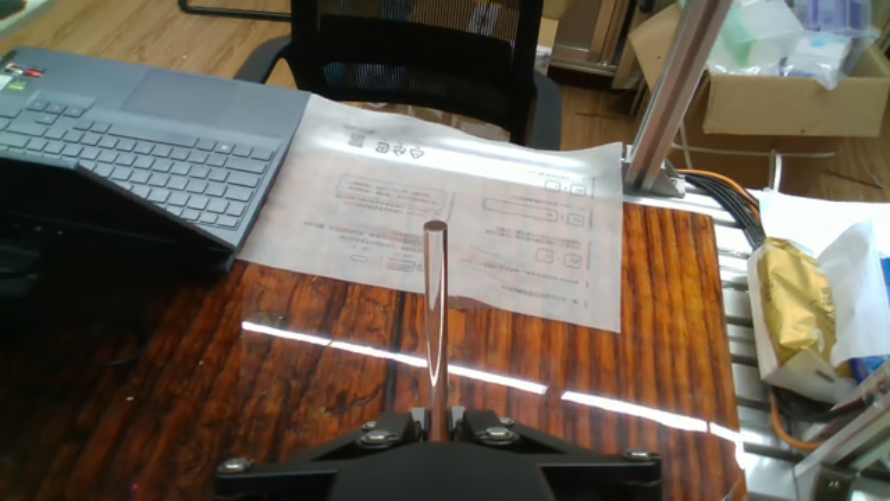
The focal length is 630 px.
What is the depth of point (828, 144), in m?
1.64
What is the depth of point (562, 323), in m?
0.54
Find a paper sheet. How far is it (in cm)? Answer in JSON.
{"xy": [384, 173], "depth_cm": 64.4}
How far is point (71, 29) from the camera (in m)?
2.18
